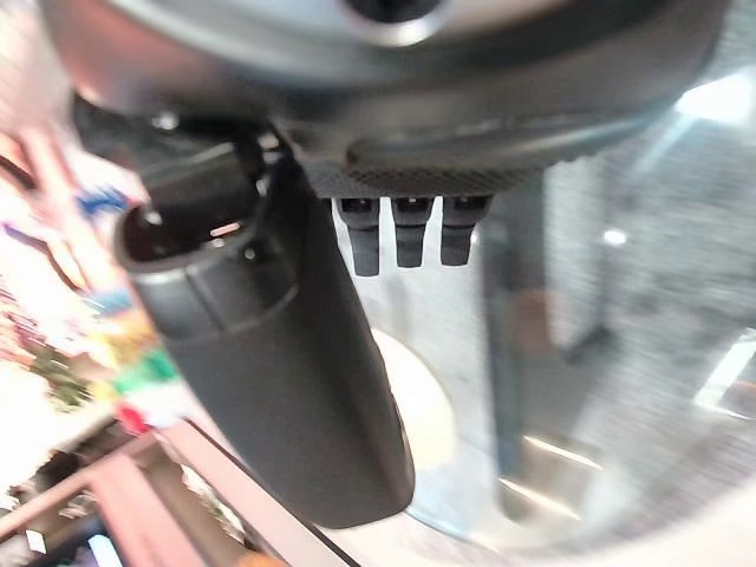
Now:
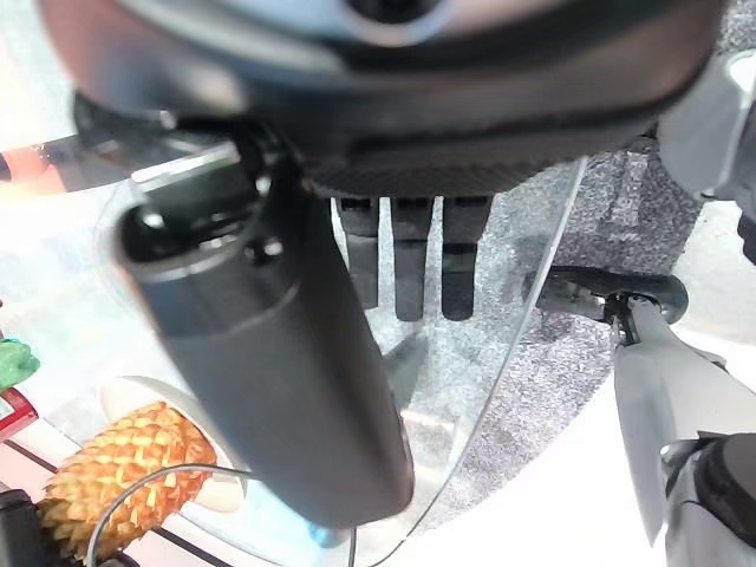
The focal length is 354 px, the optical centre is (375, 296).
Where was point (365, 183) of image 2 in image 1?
on the gripper
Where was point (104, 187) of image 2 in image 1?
hidden
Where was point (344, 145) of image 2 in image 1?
on the gripper
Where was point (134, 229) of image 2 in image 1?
on the gripper
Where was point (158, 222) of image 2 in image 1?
on the gripper
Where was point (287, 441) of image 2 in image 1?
on the gripper
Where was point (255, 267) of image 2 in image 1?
on the gripper
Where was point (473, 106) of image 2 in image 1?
on the gripper
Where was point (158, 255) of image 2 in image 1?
on the gripper
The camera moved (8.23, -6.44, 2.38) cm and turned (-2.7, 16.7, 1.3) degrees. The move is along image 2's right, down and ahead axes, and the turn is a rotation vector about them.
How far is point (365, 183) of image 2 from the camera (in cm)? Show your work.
Same point in image 1: it moves with the camera, so can't triangulate
Depth by eye ≈ 6.4 cm
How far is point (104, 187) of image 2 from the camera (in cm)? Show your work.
Same point in image 1: hidden, so can't triangulate
Depth by eye ≈ 25.7 cm
